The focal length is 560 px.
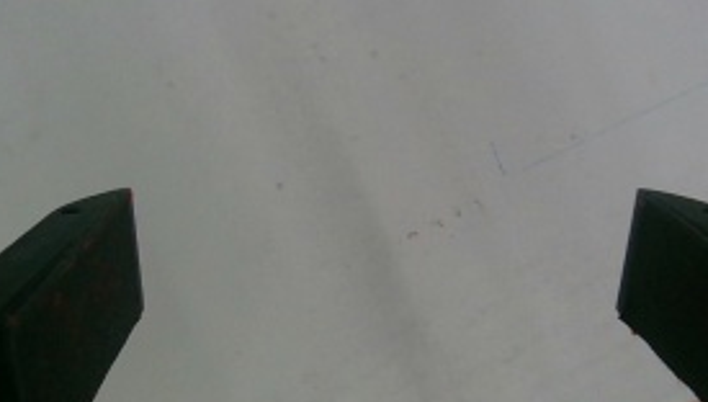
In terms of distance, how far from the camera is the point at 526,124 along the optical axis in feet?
0.763

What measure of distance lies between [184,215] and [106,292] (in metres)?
0.143

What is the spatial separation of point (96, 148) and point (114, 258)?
150mm

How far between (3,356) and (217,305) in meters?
0.171

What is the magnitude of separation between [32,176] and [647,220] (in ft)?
0.710

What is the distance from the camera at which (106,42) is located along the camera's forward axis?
21.5 centimetres

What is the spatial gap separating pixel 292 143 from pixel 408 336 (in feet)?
0.304

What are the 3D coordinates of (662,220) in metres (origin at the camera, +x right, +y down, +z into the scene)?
(0.047, 0.003, 0.088)

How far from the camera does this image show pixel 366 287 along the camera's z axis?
0.232 meters

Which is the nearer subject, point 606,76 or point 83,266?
point 83,266

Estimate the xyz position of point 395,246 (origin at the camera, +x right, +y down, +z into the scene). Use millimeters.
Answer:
(17, 18, 232)

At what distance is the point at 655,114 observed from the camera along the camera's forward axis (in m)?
0.237

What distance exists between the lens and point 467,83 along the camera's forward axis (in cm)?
22.9

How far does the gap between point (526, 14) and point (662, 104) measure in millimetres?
69

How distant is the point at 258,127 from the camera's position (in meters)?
0.223

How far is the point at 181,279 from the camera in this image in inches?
8.87

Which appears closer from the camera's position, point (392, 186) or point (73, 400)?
point (73, 400)

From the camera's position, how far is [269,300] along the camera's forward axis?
0.751 feet

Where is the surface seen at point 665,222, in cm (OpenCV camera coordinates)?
(4.7, 0.3, 8.7)

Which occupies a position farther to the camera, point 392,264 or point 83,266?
point 392,264

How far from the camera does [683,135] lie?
0.783 feet
